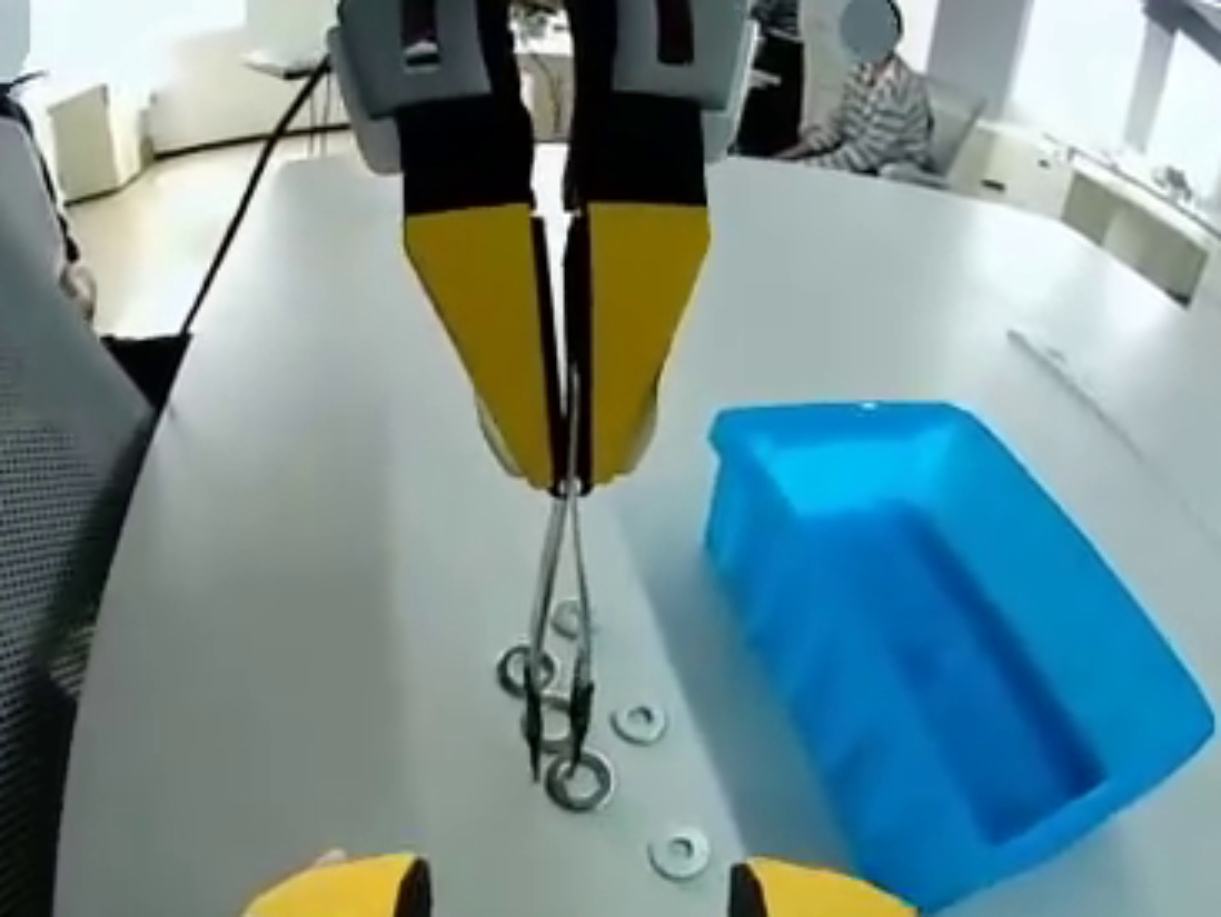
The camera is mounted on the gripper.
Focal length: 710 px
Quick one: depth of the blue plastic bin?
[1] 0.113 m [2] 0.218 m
[2] 0.218 m
